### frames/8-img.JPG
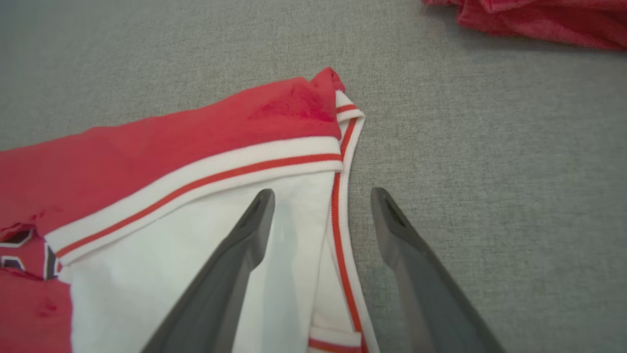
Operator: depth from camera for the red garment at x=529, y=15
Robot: ~11.4 cm
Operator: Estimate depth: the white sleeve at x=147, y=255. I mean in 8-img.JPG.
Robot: ~11.9 cm
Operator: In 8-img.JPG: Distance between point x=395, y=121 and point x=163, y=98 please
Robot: ~15.3 cm
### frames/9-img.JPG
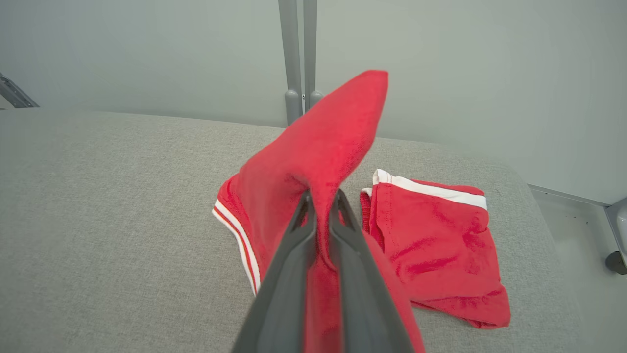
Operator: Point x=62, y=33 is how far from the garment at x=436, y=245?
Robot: ~97.7 cm
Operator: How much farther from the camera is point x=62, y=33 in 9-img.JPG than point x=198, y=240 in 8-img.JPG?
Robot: 47.9 cm
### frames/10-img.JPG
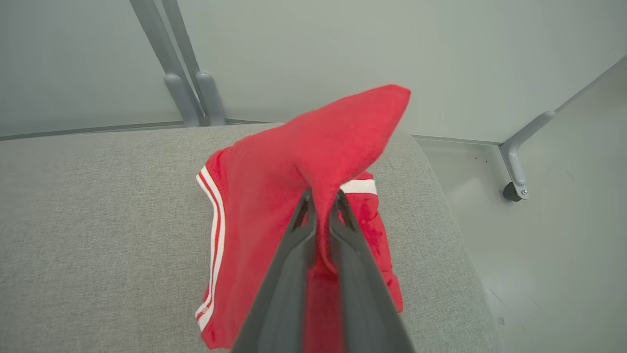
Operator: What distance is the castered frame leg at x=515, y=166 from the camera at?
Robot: ~73.0 cm
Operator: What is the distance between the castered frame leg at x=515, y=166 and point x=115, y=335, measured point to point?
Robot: ~97.0 cm
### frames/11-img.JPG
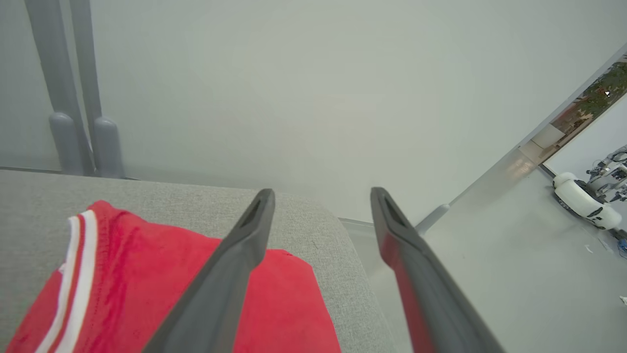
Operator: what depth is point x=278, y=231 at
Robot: ~30.2 cm
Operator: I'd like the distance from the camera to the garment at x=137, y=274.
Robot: ~15.7 cm
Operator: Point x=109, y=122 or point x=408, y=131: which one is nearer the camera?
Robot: point x=109, y=122
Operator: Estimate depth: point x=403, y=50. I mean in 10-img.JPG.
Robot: ~53.4 cm
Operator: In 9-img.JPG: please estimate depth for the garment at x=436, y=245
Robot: ~26.7 cm
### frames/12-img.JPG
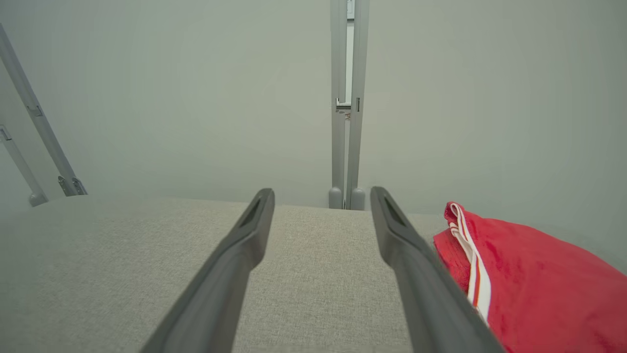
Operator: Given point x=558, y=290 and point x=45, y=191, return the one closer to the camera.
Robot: point x=558, y=290
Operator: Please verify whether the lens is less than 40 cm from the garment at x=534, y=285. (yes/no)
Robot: yes
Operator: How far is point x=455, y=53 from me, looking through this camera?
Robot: ~52.3 cm
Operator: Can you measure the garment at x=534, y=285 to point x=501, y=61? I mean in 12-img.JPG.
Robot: ~50.8 cm
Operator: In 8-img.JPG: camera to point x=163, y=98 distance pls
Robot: ~16.4 cm
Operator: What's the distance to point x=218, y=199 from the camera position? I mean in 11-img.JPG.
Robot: ~29.9 cm
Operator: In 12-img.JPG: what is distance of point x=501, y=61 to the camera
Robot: ~51.1 cm
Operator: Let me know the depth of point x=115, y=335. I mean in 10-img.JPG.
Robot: ~21.1 cm
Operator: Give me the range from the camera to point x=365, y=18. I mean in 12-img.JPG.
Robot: ~52.6 cm
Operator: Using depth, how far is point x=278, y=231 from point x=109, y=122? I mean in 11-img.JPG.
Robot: ~43.8 cm
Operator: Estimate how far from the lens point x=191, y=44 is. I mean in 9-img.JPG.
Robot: ~58.9 cm
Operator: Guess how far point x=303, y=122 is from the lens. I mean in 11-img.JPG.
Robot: ~56.2 cm
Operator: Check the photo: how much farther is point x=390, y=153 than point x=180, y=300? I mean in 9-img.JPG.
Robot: ~13.8 cm
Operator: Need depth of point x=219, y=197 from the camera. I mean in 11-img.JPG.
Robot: ~30.2 cm
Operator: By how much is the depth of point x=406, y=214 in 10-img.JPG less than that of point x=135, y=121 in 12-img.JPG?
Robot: 41.3 cm
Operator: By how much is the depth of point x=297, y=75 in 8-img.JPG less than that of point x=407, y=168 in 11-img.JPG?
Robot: 56.2 cm
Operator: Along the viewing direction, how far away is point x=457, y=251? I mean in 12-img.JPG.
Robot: ~26.1 cm
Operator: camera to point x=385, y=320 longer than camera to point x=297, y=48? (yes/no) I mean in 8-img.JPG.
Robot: no
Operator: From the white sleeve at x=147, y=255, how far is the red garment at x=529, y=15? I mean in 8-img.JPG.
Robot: ~22.5 cm
